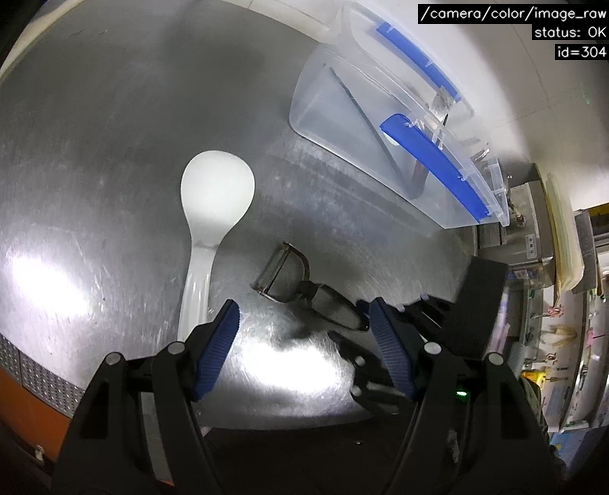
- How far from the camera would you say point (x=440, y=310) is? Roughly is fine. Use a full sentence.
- The distance between the lens and point (x=440, y=310) is 19 centimeters.
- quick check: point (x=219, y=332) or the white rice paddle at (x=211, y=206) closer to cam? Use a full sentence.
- Looking at point (x=219, y=332) and the white rice paddle at (x=211, y=206), the camera sits closer to point (x=219, y=332).
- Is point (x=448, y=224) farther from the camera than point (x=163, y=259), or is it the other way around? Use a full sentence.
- Of point (x=448, y=224) and point (x=163, y=259), the camera is farther from point (x=448, y=224).
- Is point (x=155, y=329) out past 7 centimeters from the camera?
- Yes
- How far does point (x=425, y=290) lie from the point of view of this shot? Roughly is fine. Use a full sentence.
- The z-distance from the camera to point (x=425, y=290) is 33 centimeters.
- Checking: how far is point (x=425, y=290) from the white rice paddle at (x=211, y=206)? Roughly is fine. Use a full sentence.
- The direct distance between point (x=425, y=290) and the white rice paddle at (x=211, y=206) works out to 33 centimeters.
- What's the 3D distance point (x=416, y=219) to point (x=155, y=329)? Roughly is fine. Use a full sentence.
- A string stretched from point (x=416, y=219) to point (x=155, y=329) would measure 37 centimeters.
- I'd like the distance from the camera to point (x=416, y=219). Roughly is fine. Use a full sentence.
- Point (x=416, y=219) is at a depth of 34 centimeters.
